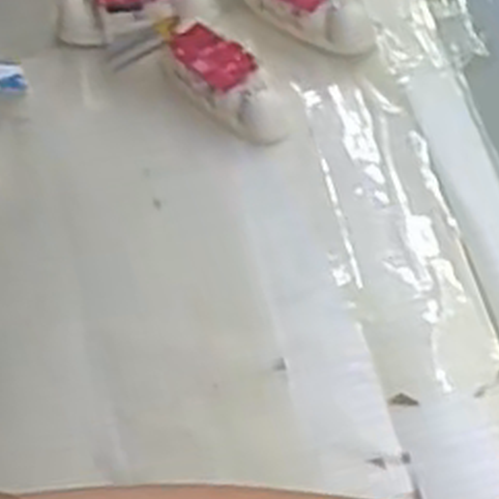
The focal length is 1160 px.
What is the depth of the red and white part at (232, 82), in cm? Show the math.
Opposite edges: (174, 28), (284, 138)
Real size ≈ 6.2 cm
Size in pixels = sqrt((284 - 174)^2 + (138 - 28)^2) = 156 px
Distance = focal length * real size / size in pixels = 1160 * 6.2 / 156 = 46.1 cm
